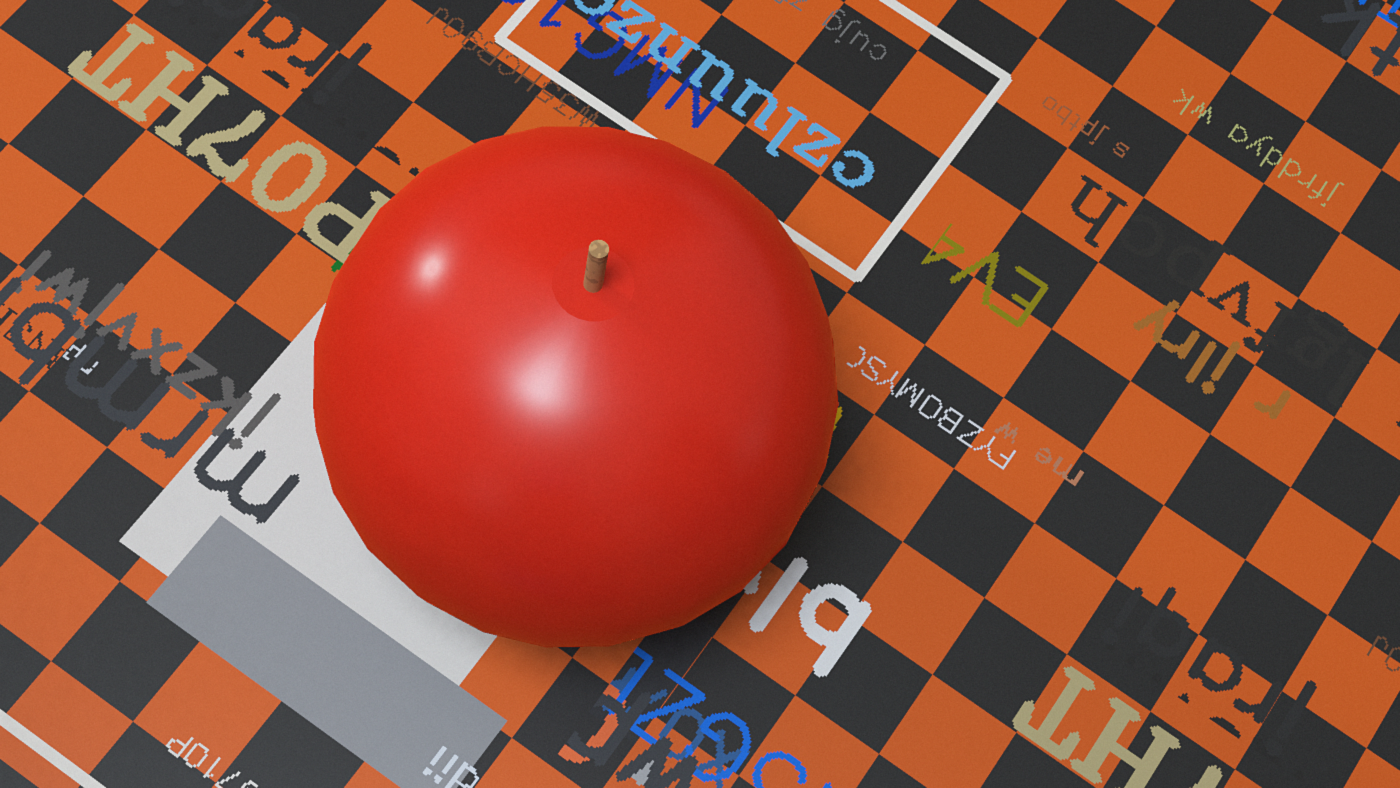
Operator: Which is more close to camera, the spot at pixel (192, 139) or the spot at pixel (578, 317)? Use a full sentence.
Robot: Looking at the spot at pixel (192, 139) and the spot at pixel (578, 317), the camera sits closer to the spot at pixel (578, 317).
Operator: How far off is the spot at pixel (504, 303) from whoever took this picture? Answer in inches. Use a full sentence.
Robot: The spot at pixel (504, 303) has a depth from the camera of 11.6 in.
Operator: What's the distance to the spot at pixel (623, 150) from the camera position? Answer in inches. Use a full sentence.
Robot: The depth of the spot at pixel (623, 150) is 12.2 in.
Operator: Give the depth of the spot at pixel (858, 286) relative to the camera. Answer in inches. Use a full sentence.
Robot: The spot at pixel (858, 286) has a depth from the camera of 14.8 in.
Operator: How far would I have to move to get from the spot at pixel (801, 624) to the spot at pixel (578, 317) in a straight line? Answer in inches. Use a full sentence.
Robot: From the spot at pixel (801, 624) to the spot at pixel (578, 317) it is 3.2 in.
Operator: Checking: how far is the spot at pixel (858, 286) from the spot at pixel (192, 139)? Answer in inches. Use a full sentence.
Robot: Measured point to point, the spot at pixel (858, 286) and the spot at pixel (192, 139) are 4.3 in apart.
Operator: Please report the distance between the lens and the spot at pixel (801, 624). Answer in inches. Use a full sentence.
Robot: The camera depth at the spot at pixel (801, 624) is 13.9 in.
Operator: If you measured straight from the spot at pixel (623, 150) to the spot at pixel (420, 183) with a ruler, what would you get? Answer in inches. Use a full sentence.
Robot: The estimated distance from the spot at pixel (420, 183) to the spot at pixel (623, 150) is 1.1 in.
